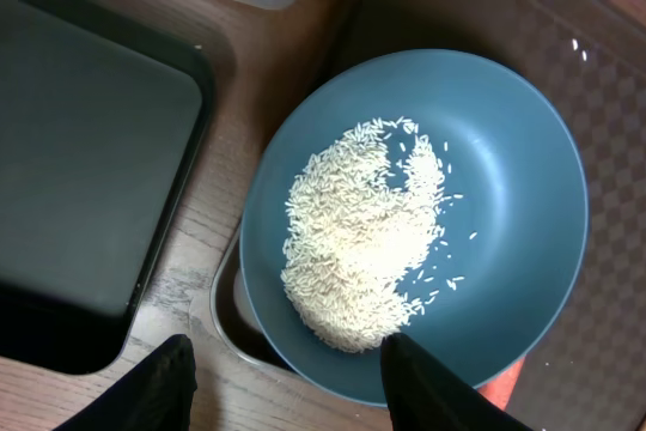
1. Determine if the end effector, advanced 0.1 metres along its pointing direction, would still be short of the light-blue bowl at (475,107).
yes
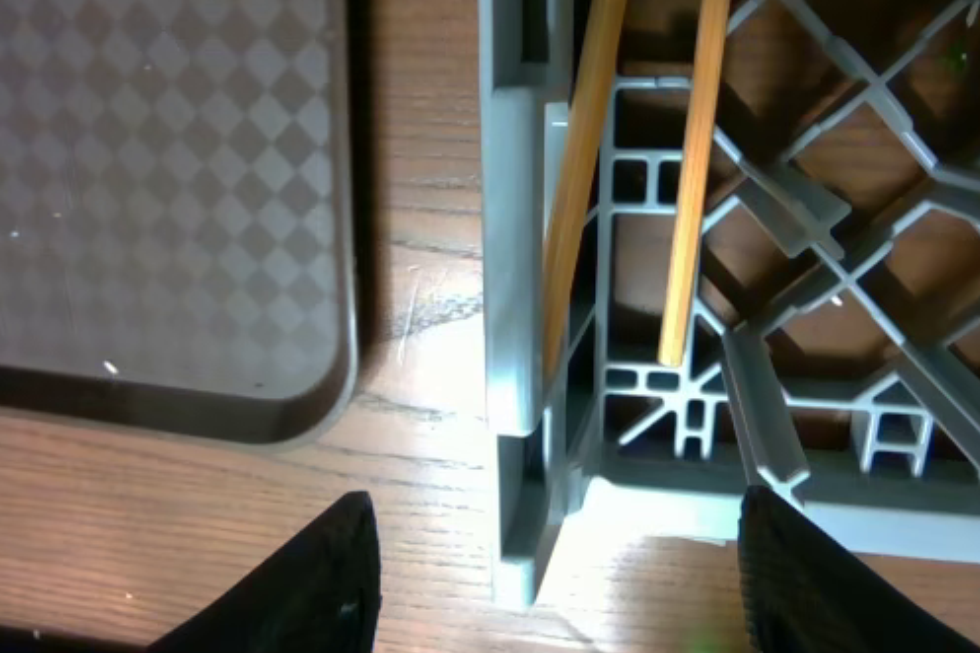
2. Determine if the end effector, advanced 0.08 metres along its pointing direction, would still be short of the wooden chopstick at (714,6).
yes
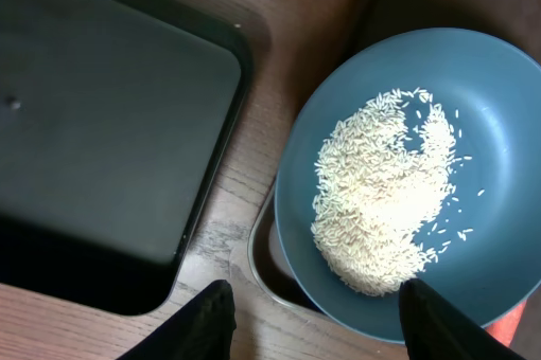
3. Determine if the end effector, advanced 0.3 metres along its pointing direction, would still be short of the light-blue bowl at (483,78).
no
